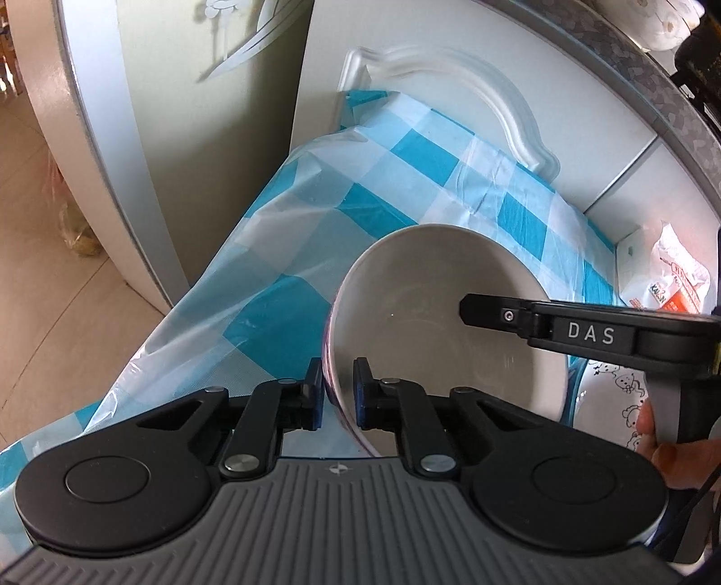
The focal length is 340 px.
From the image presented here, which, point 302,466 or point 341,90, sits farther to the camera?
point 341,90

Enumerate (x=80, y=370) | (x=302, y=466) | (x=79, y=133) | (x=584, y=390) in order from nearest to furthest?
(x=302, y=466), (x=584, y=390), (x=79, y=133), (x=80, y=370)

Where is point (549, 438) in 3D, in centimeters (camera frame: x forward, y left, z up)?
(6.2, -4.4, -3.5)

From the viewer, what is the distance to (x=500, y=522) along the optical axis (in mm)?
41

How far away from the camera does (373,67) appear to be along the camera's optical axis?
0.342m

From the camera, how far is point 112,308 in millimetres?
737

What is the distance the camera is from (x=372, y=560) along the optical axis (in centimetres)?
3.7

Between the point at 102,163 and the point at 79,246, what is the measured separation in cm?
70.1

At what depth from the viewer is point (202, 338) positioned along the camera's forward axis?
0.178 meters

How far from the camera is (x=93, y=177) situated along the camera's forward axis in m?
0.307

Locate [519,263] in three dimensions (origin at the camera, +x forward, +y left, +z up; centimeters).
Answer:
(16.5, -8.7, 1.1)

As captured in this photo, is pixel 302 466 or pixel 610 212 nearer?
pixel 302 466

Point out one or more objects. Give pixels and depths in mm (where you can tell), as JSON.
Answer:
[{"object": "cartoon-printed plate", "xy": [627, 387], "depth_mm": 182}, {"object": "plain bowl", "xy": [451, 324], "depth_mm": 183}, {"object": "white cabinet door", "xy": [451, 77], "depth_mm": 309}, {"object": "blue-and-white checked cloth", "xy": [406, 167], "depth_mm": 281}, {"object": "printed packet", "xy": [676, 279]}]

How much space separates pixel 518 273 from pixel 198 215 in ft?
1.750

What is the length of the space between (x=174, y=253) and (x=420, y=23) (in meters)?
0.482

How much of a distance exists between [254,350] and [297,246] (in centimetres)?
7.1

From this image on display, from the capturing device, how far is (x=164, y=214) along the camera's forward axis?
17.69 inches

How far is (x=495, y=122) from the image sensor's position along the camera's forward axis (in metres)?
0.323
